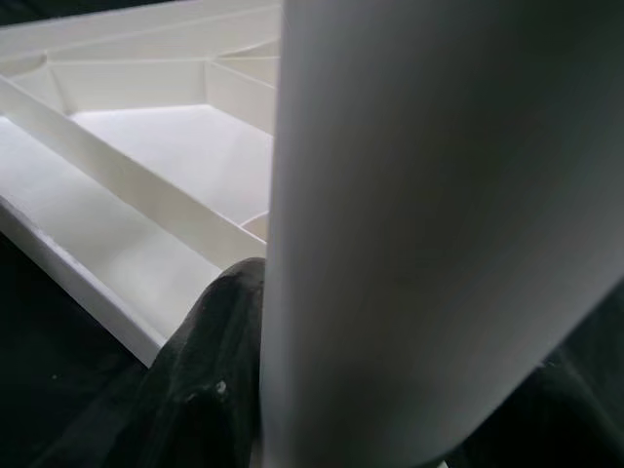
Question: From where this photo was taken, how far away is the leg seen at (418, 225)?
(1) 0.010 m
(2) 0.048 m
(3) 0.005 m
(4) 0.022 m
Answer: (2) 0.048 m

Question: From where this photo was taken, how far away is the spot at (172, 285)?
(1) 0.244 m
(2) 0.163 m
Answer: (2) 0.163 m

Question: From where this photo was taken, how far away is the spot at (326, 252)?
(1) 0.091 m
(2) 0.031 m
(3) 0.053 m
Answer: (3) 0.053 m

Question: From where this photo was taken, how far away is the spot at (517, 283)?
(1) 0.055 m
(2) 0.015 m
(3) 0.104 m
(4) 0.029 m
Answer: (1) 0.055 m

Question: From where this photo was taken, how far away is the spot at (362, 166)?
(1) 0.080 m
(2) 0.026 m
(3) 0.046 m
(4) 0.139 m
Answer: (3) 0.046 m

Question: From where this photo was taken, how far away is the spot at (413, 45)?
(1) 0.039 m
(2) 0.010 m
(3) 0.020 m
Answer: (1) 0.039 m

